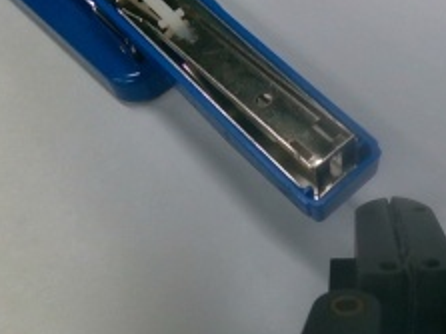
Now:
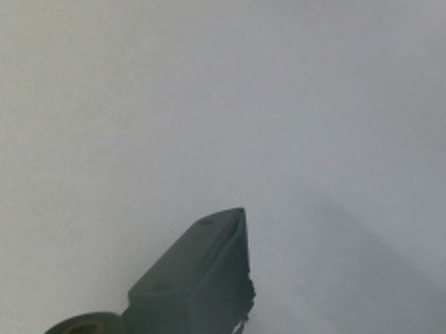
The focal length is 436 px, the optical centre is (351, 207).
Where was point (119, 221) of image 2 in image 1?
out of view
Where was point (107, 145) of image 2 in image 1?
out of view
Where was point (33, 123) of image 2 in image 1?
out of view
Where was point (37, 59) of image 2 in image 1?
out of view
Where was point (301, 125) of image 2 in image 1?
out of view
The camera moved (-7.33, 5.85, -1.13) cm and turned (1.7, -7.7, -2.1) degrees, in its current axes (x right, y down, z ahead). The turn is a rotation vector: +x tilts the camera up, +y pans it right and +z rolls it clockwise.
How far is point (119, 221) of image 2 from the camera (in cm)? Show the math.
Same point in image 1: out of view, so can't triangulate
Depth ≈ 14.0 cm
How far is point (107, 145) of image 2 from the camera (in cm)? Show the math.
Same point in image 1: out of view, so can't triangulate
Depth ≈ 15.3 cm
